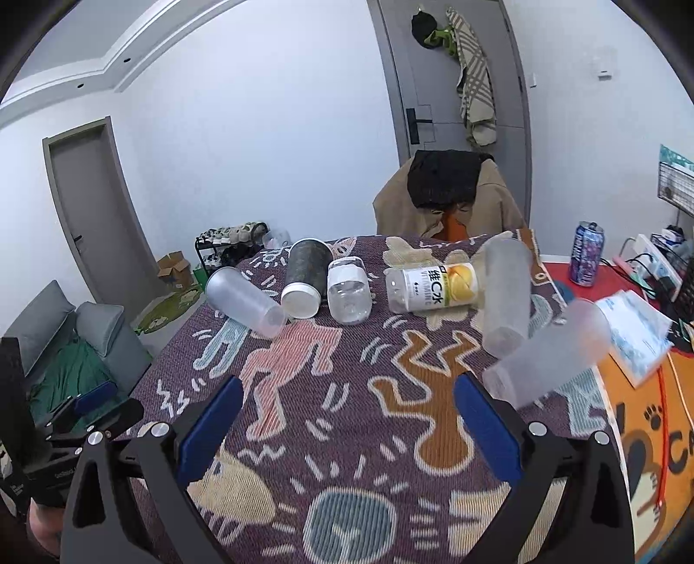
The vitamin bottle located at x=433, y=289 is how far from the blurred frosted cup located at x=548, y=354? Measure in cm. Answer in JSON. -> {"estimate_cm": 18.1}
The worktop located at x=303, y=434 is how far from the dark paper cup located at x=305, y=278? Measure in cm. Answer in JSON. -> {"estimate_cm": 23.5}
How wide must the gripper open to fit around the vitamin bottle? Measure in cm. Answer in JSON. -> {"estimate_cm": 5.9}
